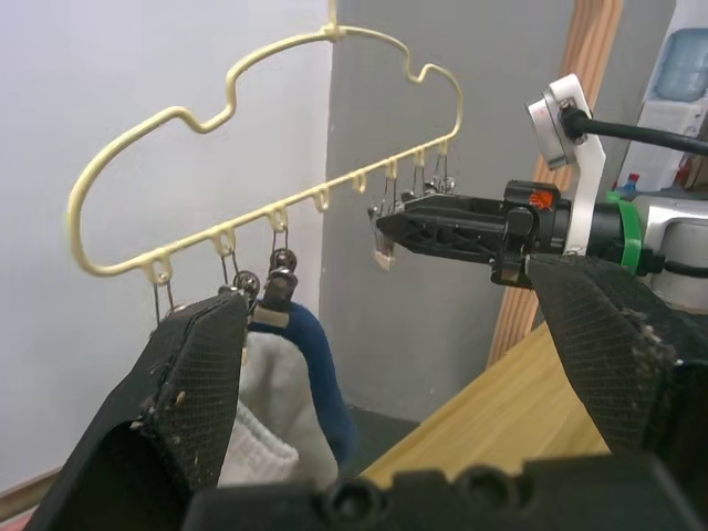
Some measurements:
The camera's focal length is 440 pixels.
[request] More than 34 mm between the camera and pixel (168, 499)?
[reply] Yes
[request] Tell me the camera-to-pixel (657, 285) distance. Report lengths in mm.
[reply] 231 mm
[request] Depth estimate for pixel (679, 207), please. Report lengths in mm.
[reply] 220 mm
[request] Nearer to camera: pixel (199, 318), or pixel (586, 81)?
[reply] Pixel (199, 318)
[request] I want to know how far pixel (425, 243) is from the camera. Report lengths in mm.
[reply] 249 mm
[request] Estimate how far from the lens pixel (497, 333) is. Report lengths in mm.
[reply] 636 mm
